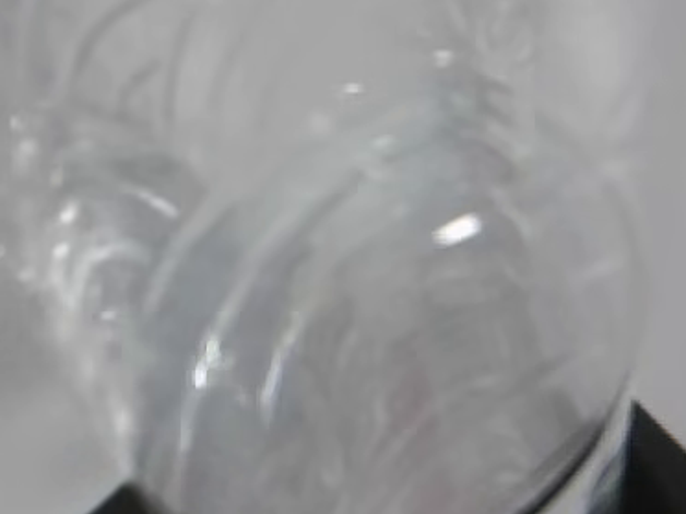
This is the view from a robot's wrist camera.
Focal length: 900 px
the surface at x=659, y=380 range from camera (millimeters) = 313
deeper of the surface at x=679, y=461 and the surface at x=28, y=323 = surface at x=28, y=323
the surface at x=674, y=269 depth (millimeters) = 306
